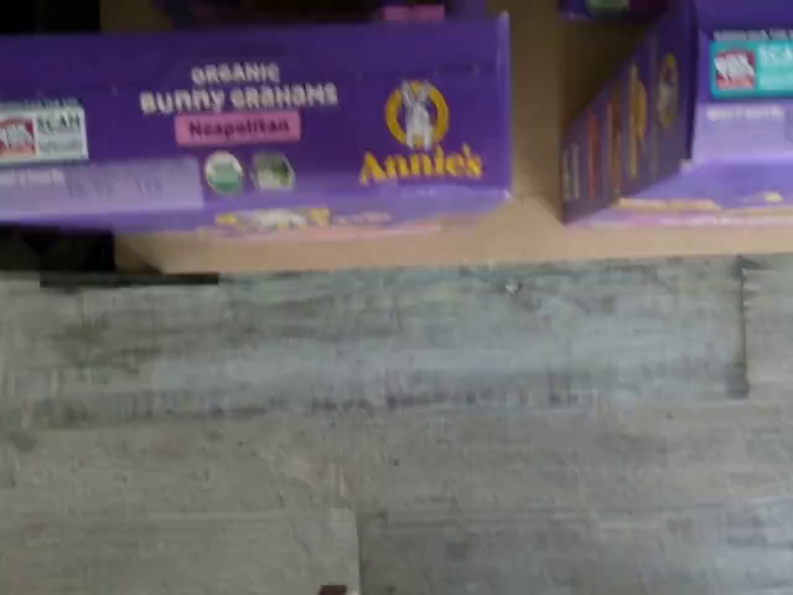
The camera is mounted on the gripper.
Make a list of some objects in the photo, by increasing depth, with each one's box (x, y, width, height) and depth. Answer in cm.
- purple cracker box: [561, 0, 232, 226]; 18.6 cm
- purple cracker box: [0, 16, 512, 218]; 18.8 cm
- brown cardboard sheet: [105, 0, 688, 273]; 38.0 cm

